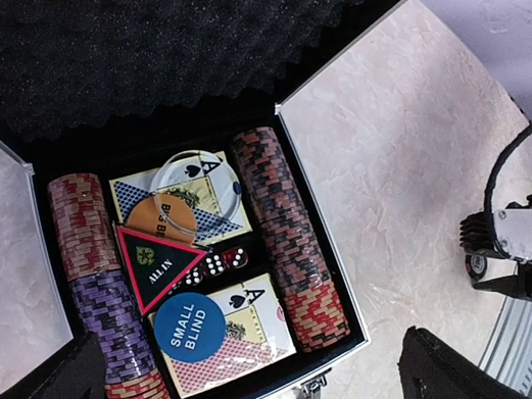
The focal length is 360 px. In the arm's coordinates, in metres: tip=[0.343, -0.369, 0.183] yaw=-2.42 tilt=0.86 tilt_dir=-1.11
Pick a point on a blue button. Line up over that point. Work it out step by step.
Blue button: at (189, 322)
Where the gripper would land: (190, 330)
Gap right in the image ≈ 0.000 m
Gap up in the image ≈ 0.006 m
Image right, in the arm's axes = (cos(yaw), sin(yaw)) = (cos(-2.42), sin(-2.42)) = (-0.751, -0.661)
Image up, in the arm's axes = (-sin(yaw), cos(yaw)) = (0.661, -0.751)
Move = gap right · image right + gap up · image up = 0.000 · (-0.751, -0.661) + 0.006 · (0.661, -0.751) = (0.004, -0.005) m
Goal = tip + move = (0.343, -0.369) + (0.004, -0.005) = (0.347, -0.374) m
Length of the move = √(0.004² + (-0.005)²) = 0.006 m
Lined up before the move (within 0.02 m)? 0.006 < 0.02, so yes
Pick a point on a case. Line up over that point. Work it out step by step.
Case: at (80, 85)
Where the gripper would land: (190, 330)
Gap right in the image ≈ -0.074 m
Gap up in the image ≈ 0.125 m
Image right, in the arm's axes = (cos(yaw), sin(yaw)) = (cos(-2.42), sin(-2.42)) = (-0.751, -0.661)
Image up, in the arm's axes = (-sin(yaw), cos(yaw)) = (0.661, -0.751)
Move = gap right · image right + gap up · image up = -0.074 · (-0.751, -0.661) + 0.125 · (0.661, -0.751) = (0.138, -0.045) m
Goal = tip + move = (0.343, -0.369) + (0.138, -0.045) = (0.481, -0.414) m
Length of the move = √(0.138² + (-0.045)²) = 0.145 m
Lined up before the move (within 0.02 m)? 0.145 ≥ 0.02, so no
